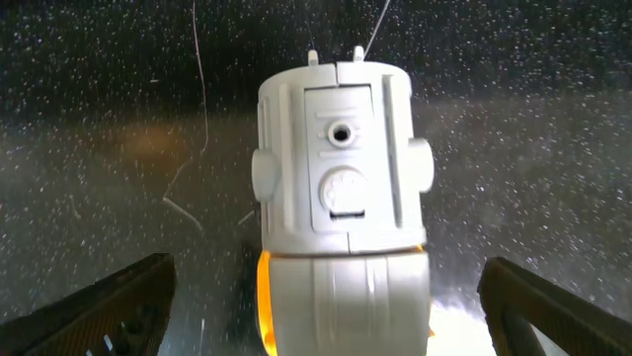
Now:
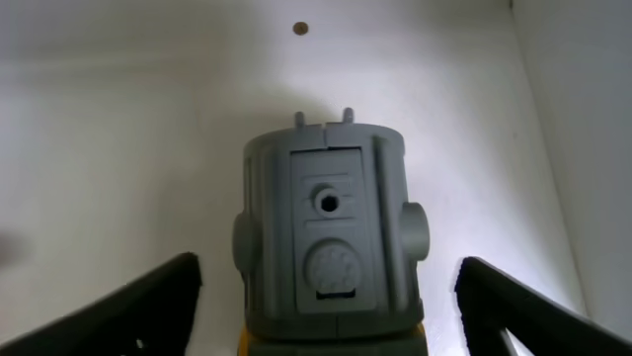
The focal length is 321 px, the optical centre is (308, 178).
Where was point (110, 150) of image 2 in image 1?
out of view
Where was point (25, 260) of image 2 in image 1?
out of view
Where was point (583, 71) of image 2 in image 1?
out of view
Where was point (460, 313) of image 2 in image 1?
on the gripper
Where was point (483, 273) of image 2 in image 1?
on the gripper
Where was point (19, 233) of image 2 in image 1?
out of view
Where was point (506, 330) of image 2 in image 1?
on the gripper
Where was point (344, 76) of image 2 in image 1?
out of view
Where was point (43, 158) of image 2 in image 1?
out of view
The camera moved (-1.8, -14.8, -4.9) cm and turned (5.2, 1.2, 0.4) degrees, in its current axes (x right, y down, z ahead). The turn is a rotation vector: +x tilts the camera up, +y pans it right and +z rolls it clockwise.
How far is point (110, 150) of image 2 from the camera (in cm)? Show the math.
In image 1: out of view, so can't triangulate
Depth by eye ≈ 14.4 cm
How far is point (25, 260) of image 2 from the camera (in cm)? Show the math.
In image 1: out of view, so can't triangulate
Depth by eye ≈ 13.4 cm
